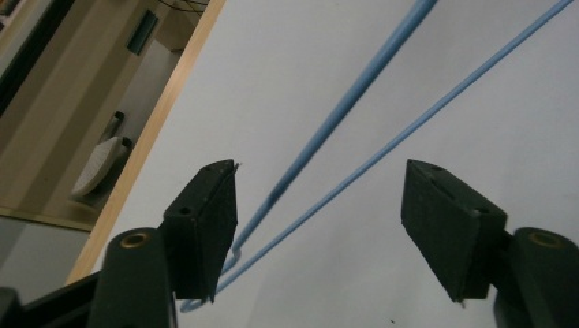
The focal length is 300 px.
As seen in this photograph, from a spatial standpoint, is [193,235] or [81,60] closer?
[193,235]

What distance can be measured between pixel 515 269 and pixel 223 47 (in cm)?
41.8

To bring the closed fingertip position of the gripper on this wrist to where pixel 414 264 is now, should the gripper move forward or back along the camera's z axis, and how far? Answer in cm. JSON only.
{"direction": "forward", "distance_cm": 7.0}

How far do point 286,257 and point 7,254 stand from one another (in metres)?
1.301

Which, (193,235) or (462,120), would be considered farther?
(462,120)

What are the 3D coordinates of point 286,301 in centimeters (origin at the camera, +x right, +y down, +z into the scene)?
(-0.3, 10.2, 22.0)

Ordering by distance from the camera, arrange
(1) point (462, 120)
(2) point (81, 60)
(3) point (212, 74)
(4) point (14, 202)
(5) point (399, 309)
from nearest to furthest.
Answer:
1. (5) point (399, 309)
2. (1) point (462, 120)
3. (3) point (212, 74)
4. (4) point (14, 202)
5. (2) point (81, 60)

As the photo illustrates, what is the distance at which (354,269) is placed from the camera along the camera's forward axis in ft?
0.662

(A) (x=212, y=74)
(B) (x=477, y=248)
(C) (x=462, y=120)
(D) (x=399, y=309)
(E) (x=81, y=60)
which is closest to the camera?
(B) (x=477, y=248)

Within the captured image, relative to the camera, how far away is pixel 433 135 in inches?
8.13

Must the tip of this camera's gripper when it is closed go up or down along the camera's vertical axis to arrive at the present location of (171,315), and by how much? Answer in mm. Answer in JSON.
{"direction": "down", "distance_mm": 18}

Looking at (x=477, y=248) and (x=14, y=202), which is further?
(x=14, y=202)

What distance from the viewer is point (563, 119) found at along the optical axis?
0.554 feet

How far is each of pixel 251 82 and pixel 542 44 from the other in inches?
10.17

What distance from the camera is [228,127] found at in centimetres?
33.4

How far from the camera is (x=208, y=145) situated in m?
0.343

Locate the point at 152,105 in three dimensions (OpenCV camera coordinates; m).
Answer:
(-0.820, -0.347, 1.759)

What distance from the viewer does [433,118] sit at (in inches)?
8.31

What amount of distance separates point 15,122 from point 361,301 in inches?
52.22

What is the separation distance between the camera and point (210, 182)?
0.087 meters

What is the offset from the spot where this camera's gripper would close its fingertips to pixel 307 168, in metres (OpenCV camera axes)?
(0.006, -0.003, 0.141)

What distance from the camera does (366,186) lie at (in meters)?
0.220

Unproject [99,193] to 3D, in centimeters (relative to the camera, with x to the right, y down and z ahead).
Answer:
(-110.1, 16.8, 169.8)

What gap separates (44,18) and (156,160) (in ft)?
3.653

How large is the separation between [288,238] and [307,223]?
0.020 metres

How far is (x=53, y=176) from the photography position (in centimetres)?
113.1

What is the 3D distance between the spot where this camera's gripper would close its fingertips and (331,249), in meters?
0.118
